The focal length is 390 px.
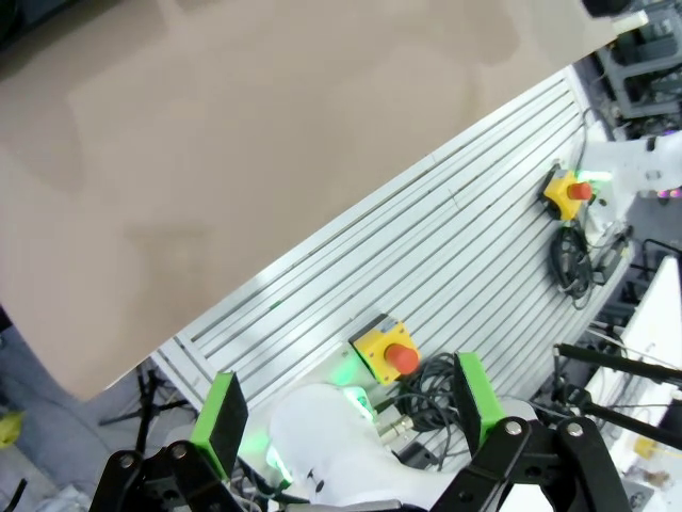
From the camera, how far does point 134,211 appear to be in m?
0.34

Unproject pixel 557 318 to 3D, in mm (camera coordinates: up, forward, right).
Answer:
(-127, 789, 489)

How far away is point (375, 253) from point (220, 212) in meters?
0.29

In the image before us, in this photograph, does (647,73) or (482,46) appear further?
(647,73)

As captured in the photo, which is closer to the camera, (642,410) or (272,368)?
(272,368)

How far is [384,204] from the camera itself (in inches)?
23.31

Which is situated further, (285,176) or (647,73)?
(647,73)

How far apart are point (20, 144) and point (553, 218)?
900mm

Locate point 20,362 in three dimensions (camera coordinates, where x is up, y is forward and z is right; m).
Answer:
(-0.356, 0.998, -1.161)

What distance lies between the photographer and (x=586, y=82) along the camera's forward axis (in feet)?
6.19

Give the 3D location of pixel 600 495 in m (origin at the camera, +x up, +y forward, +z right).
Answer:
(-0.055, 0.065, 0.061)

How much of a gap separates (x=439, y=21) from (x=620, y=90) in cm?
235.0

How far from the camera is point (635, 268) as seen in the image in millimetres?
2073

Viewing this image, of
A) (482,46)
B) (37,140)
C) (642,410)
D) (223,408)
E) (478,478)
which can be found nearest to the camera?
(478,478)

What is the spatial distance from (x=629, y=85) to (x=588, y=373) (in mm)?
2182

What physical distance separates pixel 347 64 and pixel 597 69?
2492 mm

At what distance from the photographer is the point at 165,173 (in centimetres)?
34.3

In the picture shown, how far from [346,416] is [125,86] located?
470 millimetres

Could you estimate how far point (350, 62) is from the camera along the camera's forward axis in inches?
15.86

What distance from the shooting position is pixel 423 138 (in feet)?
1.48

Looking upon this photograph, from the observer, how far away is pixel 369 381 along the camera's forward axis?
60.9 cm

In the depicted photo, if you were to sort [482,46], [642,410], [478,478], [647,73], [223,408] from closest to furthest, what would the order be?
1. [478,478]
2. [223,408]
3. [482,46]
4. [642,410]
5. [647,73]

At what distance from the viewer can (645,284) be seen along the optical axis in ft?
6.67
